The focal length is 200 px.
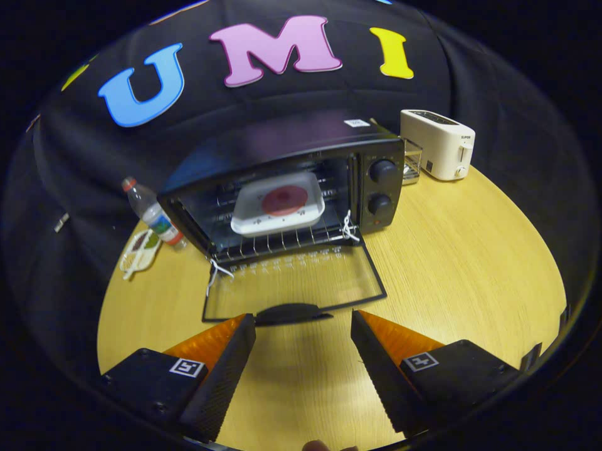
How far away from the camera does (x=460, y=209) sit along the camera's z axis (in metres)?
0.324

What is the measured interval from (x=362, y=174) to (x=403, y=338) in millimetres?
196

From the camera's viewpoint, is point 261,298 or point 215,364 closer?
point 215,364

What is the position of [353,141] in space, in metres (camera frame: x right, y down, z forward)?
(0.056, -0.103, 0.195)

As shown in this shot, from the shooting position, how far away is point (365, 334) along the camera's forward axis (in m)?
0.105

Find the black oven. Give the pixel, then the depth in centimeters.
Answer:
(296, 188), 36.2 centimeters

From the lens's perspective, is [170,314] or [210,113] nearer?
[170,314]

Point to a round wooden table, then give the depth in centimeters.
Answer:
(459,269), 23.2 centimeters

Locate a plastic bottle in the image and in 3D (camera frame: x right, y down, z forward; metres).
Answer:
(152, 213), at (-0.259, -0.026, 0.282)

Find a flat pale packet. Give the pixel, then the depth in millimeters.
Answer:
[138, 252], 395 millimeters

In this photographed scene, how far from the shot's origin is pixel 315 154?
193mm

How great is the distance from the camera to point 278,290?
0.282m

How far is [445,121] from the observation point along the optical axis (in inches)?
12.64

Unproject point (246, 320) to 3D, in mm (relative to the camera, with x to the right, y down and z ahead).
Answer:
(-40, 79, 129)

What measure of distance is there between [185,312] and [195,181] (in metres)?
0.242

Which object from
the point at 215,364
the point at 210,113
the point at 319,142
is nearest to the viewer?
the point at 215,364

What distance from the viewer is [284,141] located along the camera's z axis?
22.6 cm

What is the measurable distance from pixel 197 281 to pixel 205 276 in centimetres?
2.0

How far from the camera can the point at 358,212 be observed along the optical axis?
10.63 inches

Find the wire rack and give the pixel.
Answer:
[278, 241]

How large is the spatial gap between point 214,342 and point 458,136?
1.681 feet

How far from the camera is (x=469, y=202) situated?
0.332m

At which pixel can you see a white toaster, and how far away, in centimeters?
[438,144], 32.2 centimeters
